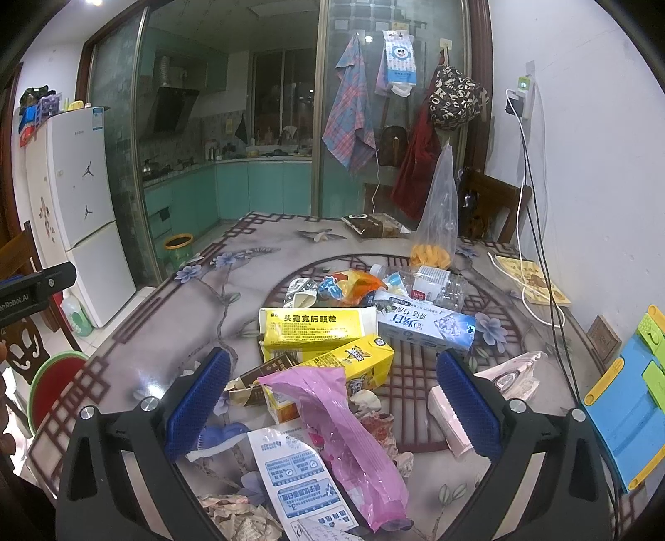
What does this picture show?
A two-fingered gripper with blue pads reaches over a cluttered patterned table of boxes, wrappers and bags, with a kitchen behind glass doors in the background.
Is the blue-white toothpaste box seen at column 428, row 327 in excess of 20 centimetres from the lens? Write 1 for yes and 0 for no.
1
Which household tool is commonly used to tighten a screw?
A screwdriver
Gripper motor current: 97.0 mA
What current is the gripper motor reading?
97.0 mA
